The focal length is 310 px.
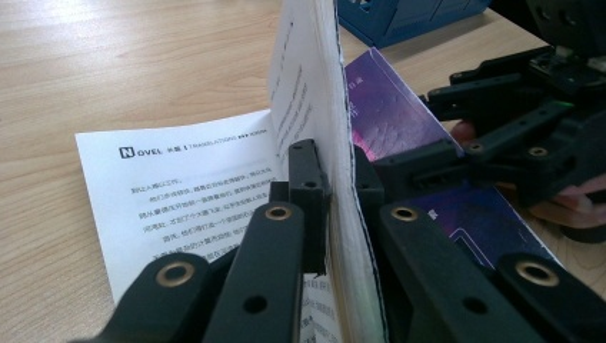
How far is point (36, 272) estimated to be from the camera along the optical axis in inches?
4.77

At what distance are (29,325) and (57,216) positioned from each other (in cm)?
4.4

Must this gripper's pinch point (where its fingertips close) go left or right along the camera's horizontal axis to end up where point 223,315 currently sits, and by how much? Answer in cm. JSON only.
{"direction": "left", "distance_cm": 2.2}

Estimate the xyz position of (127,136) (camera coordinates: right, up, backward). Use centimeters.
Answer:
(-9.5, 1.9, -16.8)

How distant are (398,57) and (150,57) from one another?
0.692ft

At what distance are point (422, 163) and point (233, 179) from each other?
96 millimetres

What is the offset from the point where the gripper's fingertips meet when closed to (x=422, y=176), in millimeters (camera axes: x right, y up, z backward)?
(44, 0, -29)

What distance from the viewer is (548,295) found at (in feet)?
0.17

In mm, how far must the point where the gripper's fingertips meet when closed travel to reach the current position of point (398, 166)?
44

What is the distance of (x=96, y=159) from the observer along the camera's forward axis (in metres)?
0.16

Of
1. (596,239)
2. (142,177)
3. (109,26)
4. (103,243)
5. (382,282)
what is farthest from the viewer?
(109,26)

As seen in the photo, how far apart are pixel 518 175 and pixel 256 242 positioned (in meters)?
0.12

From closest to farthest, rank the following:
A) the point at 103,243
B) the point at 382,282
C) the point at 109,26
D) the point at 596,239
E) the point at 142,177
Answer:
the point at 382,282 → the point at 103,243 → the point at 142,177 → the point at 596,239 → the point at 109,26

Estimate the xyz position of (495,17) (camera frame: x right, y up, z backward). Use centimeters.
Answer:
(26.1, 20.9, -41.8)

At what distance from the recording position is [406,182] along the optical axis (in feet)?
0.47

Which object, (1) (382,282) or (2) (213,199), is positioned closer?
(1) (382,282)

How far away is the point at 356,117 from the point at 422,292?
147mm

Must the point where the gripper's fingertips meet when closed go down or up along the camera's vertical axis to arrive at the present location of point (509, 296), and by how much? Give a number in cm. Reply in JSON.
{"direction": "down", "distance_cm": 2.1}

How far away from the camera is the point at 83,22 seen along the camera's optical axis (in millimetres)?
216

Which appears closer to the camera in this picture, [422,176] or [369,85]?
[422,176]

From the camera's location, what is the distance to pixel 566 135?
124 millimetres

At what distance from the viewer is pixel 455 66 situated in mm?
308

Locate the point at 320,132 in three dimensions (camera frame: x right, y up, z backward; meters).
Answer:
(0.006, 0.013, -0.102)

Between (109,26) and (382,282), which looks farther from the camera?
(109,26)

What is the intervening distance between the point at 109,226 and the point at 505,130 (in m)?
0.18

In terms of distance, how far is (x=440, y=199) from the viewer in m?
0.16

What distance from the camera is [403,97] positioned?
176mm
